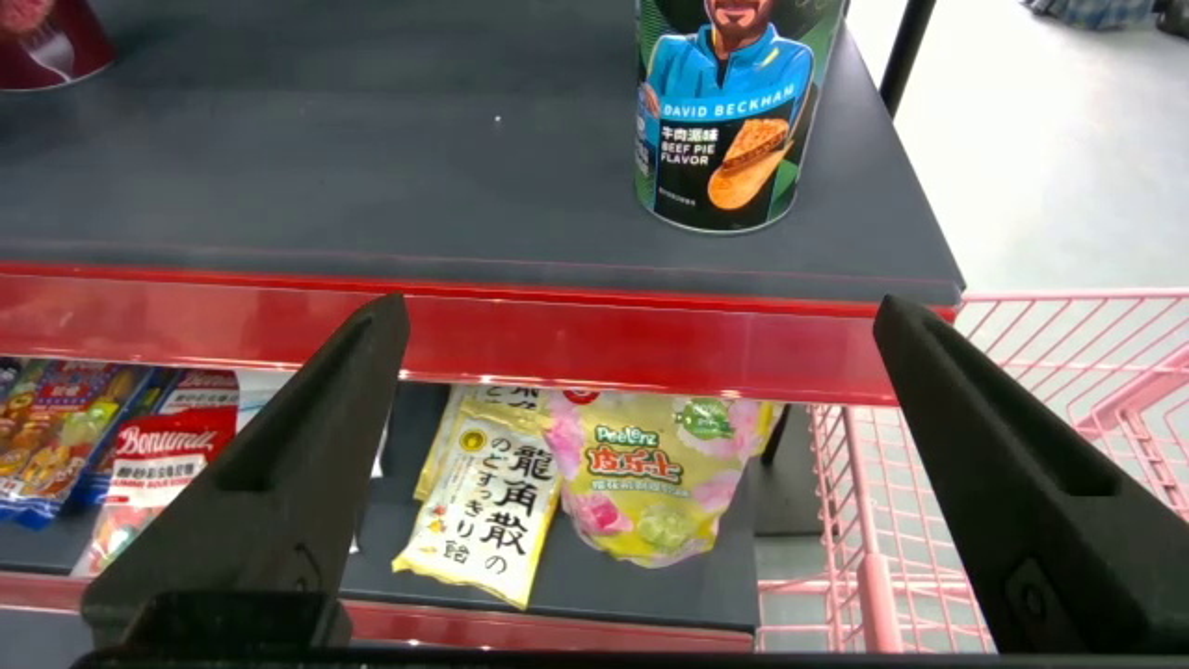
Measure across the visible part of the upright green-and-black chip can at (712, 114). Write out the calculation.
Actual span ≈ 5.9 cm
Endpoints: (638, 113), (812, 117)
Span in the image = √((812 - 638)² + (117 - 113)²) = 174 px
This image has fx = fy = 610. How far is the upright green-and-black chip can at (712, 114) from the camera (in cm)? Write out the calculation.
Depth = focal length · actual span / span in the image = 610 · 5.9 / 174 = 20.7 cm
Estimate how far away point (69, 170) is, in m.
0.278
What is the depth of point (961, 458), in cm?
9.6
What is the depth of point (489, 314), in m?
0.225
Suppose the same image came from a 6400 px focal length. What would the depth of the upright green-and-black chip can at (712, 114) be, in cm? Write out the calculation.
Depth = focal length · actual span / span in the image = 6400 · 5.9 / 174 = 217.0 cm
